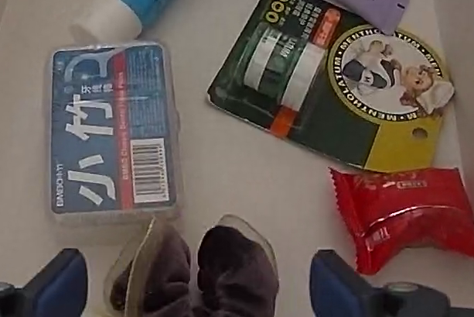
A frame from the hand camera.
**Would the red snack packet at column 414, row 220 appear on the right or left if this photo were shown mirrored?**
Left.

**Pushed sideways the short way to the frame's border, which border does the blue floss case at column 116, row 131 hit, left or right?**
Left.

